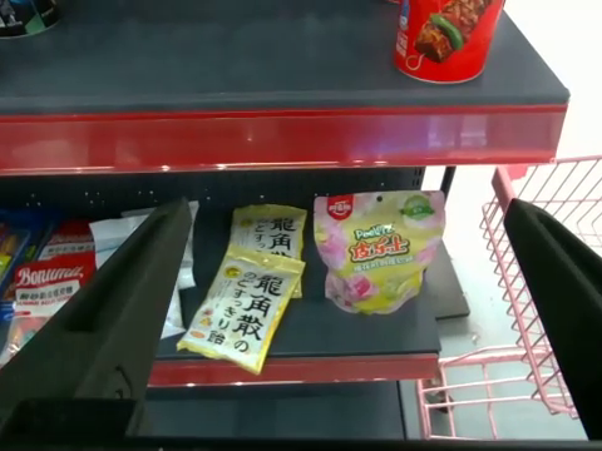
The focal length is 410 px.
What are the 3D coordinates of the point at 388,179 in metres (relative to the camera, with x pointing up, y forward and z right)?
(0.084, 0.747, 0.162)

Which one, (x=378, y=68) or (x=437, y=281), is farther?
(x=437, y=281)

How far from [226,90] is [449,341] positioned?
1.098 m

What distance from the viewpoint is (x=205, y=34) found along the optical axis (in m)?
0.349

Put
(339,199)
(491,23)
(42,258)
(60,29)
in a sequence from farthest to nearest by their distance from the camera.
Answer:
(42,258)
(339,199)
(60,29)
(491,23)

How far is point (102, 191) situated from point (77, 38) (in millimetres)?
463

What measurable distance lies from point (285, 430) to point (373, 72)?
0.834 metres

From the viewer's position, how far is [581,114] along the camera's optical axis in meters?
1.657

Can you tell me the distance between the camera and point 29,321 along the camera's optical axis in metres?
0.625

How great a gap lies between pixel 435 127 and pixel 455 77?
0.129 ft

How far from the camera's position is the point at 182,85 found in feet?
0.946

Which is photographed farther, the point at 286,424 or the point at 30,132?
the point at 286,424

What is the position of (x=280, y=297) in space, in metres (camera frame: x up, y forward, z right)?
(-0.115, 0.652, -0.031)

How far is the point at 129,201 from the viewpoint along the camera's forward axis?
779mm

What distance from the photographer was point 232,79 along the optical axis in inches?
11.54

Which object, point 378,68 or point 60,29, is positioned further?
point 60,29

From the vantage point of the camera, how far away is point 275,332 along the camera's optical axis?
0.635 m

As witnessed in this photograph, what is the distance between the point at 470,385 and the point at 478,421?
8.8 cm

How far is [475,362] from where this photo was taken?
104.1 centimetres

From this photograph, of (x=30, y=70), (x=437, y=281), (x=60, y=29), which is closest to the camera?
(x=30, y=70)

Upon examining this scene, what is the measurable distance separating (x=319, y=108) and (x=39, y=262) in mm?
608

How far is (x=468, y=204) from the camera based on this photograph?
147.1 cm

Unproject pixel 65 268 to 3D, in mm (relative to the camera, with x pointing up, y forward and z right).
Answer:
(-69, 657, -371)
